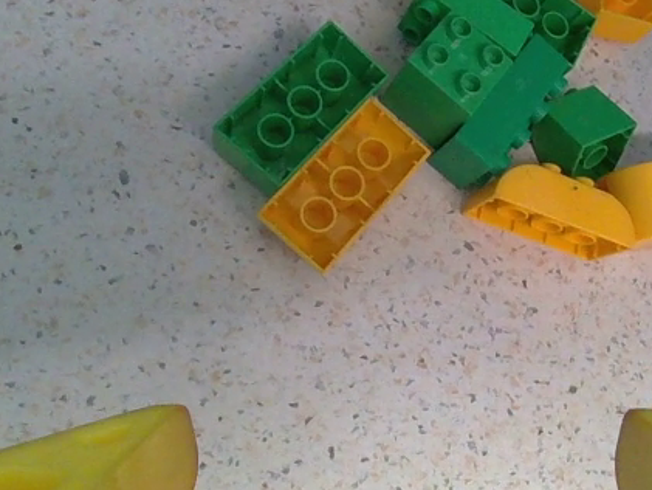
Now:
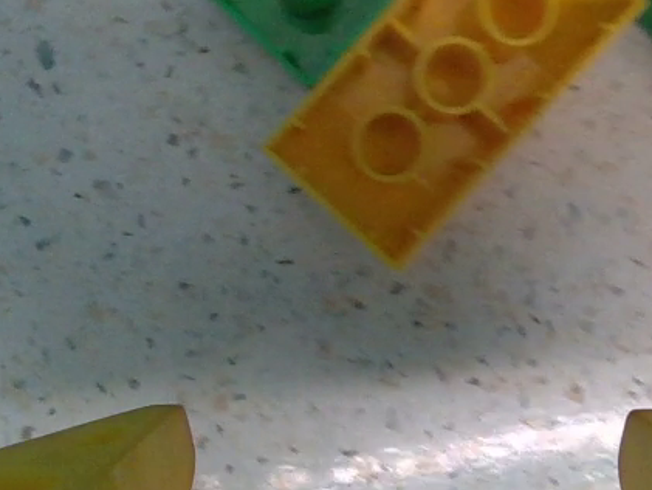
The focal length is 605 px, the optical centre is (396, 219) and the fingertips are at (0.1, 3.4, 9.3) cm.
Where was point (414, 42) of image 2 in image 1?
[327, 169]
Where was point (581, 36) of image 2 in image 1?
[405, 167]
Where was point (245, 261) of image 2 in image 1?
[232, 289]
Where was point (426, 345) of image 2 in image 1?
[336, 336]
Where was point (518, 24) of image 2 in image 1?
[374, 161]
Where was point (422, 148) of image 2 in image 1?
[334, 217]
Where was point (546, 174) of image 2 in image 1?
[394, 241]
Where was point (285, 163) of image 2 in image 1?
[268, 221]
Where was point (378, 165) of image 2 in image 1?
[313, 225]
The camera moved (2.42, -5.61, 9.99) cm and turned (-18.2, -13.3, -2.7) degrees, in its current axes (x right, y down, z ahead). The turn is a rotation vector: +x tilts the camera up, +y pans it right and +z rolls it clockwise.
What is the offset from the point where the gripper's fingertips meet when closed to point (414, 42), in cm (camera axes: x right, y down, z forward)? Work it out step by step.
Match in image 1: (327, 169)
Lens distortion: small
Corrected for the turn = (327, 169) rotated by (18.2, 13.3, 2.7) degrees = (477, -38)
Disparity in y = -38 - 42 = -80 px
Pixels from centre = -38 - 219 = -257 px
Depth = (focal length × move down - pixels from centre × move ahead) / disparity = (605 × (-5.61) - (-257) × 9.99) / (-80) = (-3394.05 - (-2567.43)) / (-80) = -826.62 / (-80) = 10.3 cm
Right of the camera = (x - centre x) × depth / focal length = (414 - 396) × 10.3 / 605 = 0.3 cm
Down from the camera = (y - centre y) × depth / focal length = (42 - 219) × 10.3 / 605 = -3.0 cm
From the fingertips = (right, down, depth) - fingertips = (0.3, -3.0, 10.3) - (0.1, 3.4, 9.3) = (0.2, -6.4, 1.0) cm
Between the fingers? no
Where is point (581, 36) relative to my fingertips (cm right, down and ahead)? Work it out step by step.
Match in image 1: (405, 167)
Lens distortion: small
Corrected for the turn = (405, 167) rotated by (18.2, 13.3, 2.7) degrees = (564, -41)
Disparity in y = -41 - 36 = -77 px
Pixels from centre = -41 - 219 = -260 px
Depth = (focal length × move down - pixels from centre × move ahead) / disparity = (605 × (-5.61) - (-260) × 9.99) / (-77) = (-3394.05 - (-2597.4)) / (-77) = -796.65 / (-77) = 10.3 cm
Right of the camera = (x - centre x) × depth / focal length = (581 - 396) × 10.3 / 605 = 3.1 cm
Down from the camera = (y - centre y) × depth / focal length = (36 - 219) × 10.3 / 605 = -3.1 cm
From the fingertips = (right, down, depth) - fingertips = (3.1, -3.1, 10.3) - (0.1, 3.4, 9.3) = (3.0, -6.5, 1.0) cm
Between the fingers? no
